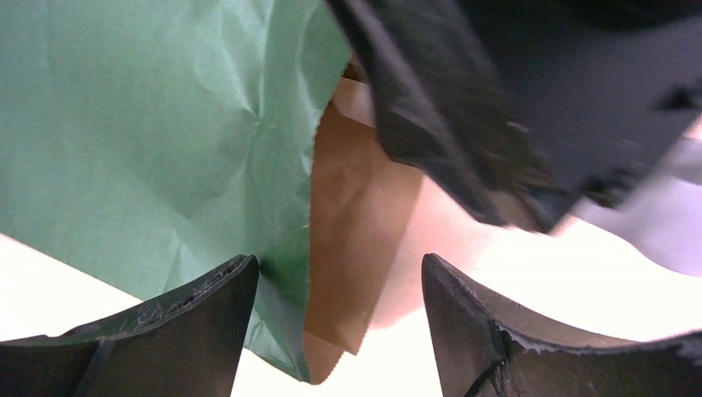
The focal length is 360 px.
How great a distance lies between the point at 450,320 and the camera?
0.105 meters

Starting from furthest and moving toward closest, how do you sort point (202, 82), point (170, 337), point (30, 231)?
point (30, 231), point (202, 82), point (170, 337)

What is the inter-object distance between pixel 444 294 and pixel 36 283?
1.319 feet

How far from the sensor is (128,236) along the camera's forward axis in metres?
0.188

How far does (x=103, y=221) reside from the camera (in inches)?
7.49

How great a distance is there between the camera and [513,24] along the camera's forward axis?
0.132 feet

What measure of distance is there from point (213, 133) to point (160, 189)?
0.132 feet

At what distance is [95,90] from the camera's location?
18.2cm

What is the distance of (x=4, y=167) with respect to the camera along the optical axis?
0.202m

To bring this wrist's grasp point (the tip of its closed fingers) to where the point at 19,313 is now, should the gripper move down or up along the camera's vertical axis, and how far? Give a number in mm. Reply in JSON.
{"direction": "down", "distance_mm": 82}

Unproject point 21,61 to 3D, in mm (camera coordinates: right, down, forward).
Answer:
(-179, -75, 189)

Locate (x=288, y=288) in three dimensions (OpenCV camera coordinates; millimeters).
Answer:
(-28, 35, 147)

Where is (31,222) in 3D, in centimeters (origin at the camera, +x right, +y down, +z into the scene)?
(-18.7, 1.2, 20.3)

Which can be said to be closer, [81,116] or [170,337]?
[170,337]

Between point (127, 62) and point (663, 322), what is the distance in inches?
13.22

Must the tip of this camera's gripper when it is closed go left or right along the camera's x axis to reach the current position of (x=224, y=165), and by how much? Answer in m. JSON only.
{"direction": "left", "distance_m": 0.057}

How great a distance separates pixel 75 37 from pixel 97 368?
195 millimetres

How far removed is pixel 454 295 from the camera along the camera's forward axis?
0.335 ft

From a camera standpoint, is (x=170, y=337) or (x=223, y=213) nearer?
(x=170, y=337)

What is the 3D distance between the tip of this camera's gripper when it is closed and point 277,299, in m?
0.033

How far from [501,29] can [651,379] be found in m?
0.042

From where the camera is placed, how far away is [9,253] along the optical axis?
0.342m

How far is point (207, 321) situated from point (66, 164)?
0.161 metres

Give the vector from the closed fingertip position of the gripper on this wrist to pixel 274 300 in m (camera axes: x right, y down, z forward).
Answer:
(-0.028, 0.019, 0.008)

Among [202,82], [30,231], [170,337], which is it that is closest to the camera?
[170,337]

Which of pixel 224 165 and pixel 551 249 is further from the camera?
pixel 551 249

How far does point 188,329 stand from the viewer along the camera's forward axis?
0.086 metres
